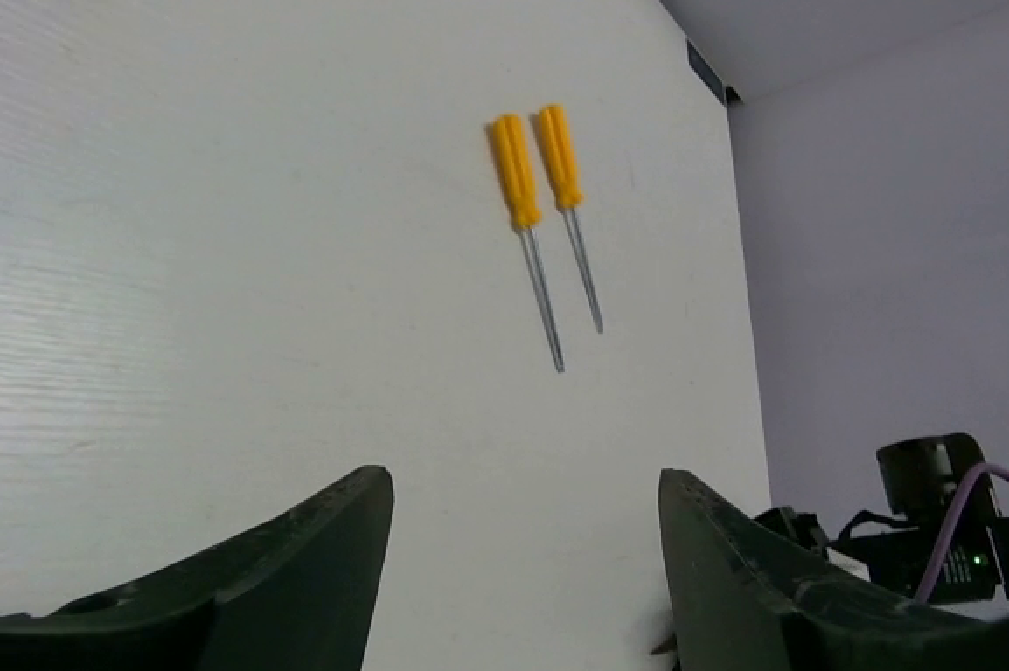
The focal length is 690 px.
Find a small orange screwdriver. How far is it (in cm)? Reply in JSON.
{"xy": [556, 147], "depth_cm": 46.6}
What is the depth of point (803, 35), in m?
0.767
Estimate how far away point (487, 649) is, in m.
0.365
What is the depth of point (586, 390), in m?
0.479
